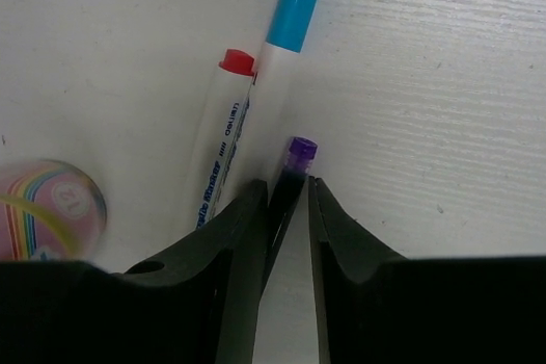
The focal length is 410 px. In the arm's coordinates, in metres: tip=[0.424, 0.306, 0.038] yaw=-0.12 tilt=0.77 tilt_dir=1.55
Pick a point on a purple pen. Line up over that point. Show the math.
Purple pen: pixel (300, 154)
Going straight down, the gripper lands at: (287, 187)
Gap right in the picture ≈ 0.005 m
Gap up in the picture ≈ 0.012 m
Picture right, in the arm's axes = (cos(yaw), sin(yaw)) = (cos(-0.12), sin(-0.12)) = (0.993, -0.120)
Picture up, in the arm's axes = (-sin(yaw), cos(yaw)) = (0.120, 0.993)
Move = gap right * picture right + gap up * picture up = 0.005 * (0.993, -0.120) + 0.012 * (0.120, 0.993) = (0.006, 0.011) m
Target = tip + move = (0.424, 0.306) + (0.006, 0.011) = (0.430, 0.317) m
Length of the move = sqrt(0.006^2 + 0.011^2) = 0.013 m
Lined up before moving (within 0.02 m)? 0.013 < 0.02, so yes
